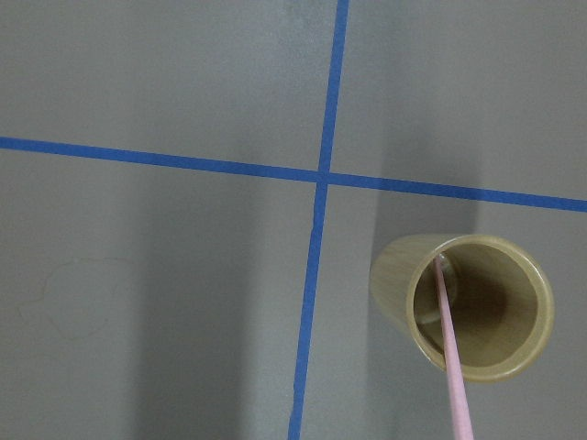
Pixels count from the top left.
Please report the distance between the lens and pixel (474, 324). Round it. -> The camera is 0.30m from pixel (474, 324).
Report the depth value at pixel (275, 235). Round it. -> Close to 0.36m.
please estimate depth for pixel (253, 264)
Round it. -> About 0.36m.
